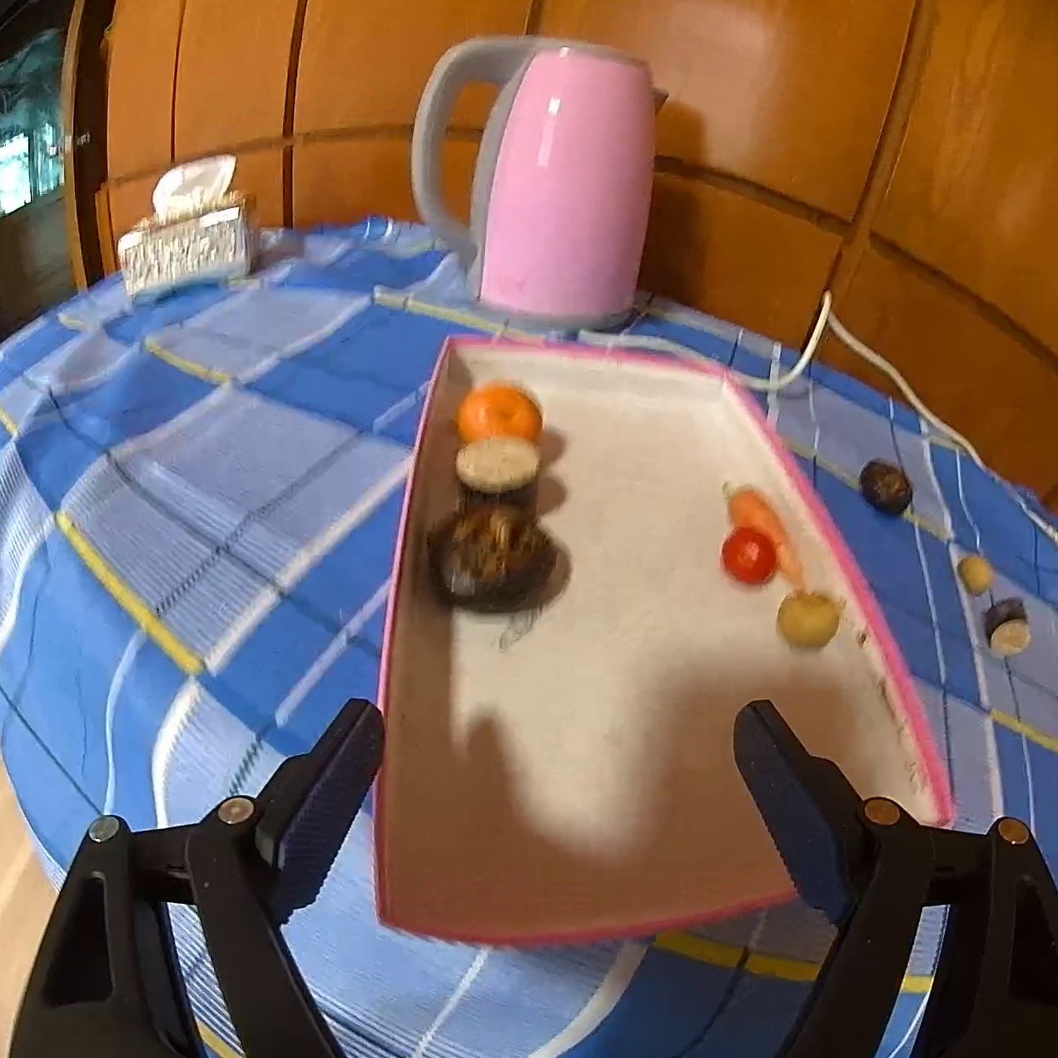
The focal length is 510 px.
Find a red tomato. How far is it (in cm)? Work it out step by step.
Location: (748, 555)
Edges: (735, 581), (764, 535)
Apparent size = √((764 - 735)² + (581 - 535)²) = 54 px
Physical size ≈ 2.4 cm
Distance from the camera = focal length × physical size / apparent size = 510 × 2.4 / 54 = 22.7 cm
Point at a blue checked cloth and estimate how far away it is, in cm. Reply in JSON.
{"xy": [172, 483], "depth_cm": 21.5}
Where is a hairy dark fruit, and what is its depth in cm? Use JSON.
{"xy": [493, 562], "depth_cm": 17.9}
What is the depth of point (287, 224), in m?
0.591
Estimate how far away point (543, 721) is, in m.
0.167
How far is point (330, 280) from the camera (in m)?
0.420
